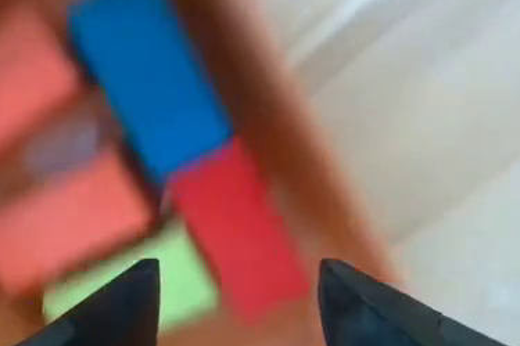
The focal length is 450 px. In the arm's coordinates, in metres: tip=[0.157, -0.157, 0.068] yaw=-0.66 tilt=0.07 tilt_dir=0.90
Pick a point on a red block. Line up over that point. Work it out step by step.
Red block: at (219, 190)
Spot straight below the gripper: (231, 214)
Gap right in the picture ≈ -0.005 m
Gap up in the picture ≈ 0.009 m
Picture right, in the arm's axes = (cos(yaw), sin(yaw)) = (cos(-0.66), sin(-0.66)) = (0.790, -0.613)
Picture up, in the arm's axes = (-sin(yaw), cos(yaw)) = (0.613, 0.790)
Move = gap right * picture right + gap up * picture up = -0.005 * (0.790, -0.613) + 0.009 * (0.613, 0.790) = (0.002, 0.010) m
Goal = tip + move = (0.157, -0.157) + (0.002, 0.010) = (0.159, -0.147) m
Distance to move = sqrt(0.002^2 + 0.010^2) = 0.010 m
Lined up already (within 0.02 m)? 0.010 < 0.02, so yes
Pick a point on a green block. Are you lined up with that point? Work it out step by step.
Green block: at (189, 294)
Spot straight below the gripper: (231, 214)
Gap right in the picture ≈ -0.016 m
Gap up in the picture ≈ -0.033 m
Picture right, in the arm's axes = (cos(yaw), sin(yaw)) = (cos(-0.66), sin(-0.66)) = (0.790, -0.613)
Picture up, in the arm's axes = (-sin(yaw), cos(yaw)) = (0.613, 0.790)
Move = gap right * picture right + gap up * picture up = -0.016 * (0.790, -0.613) + (-0.033) * (0.613, 0.790) = (-0.033, -0.016) m
Goal = tip + move = (0.157, -0.157) + (-0.033, -0.016) = (0.124, -0.173) m
Distance to move = sqrt((-0.033)^2 + (-0.016)^2) = 0.037 m
Lined up (within 0.02 m)? 0.037 >= 0.02, so no
